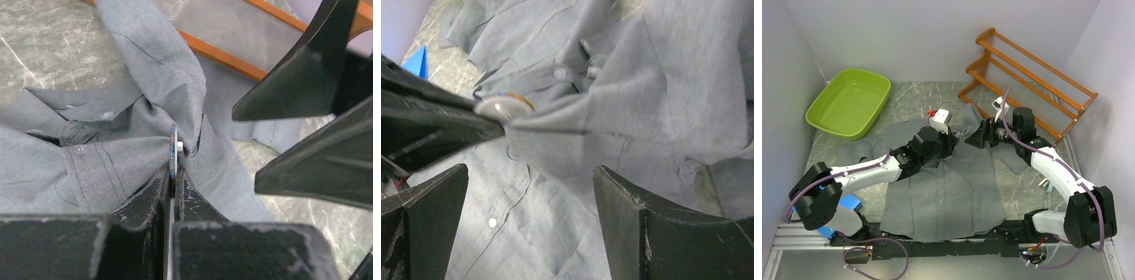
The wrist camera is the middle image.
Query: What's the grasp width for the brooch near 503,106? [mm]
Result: 18mm
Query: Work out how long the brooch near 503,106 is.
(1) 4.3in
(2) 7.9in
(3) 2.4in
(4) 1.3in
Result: 4
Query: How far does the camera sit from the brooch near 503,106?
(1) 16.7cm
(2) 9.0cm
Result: 1
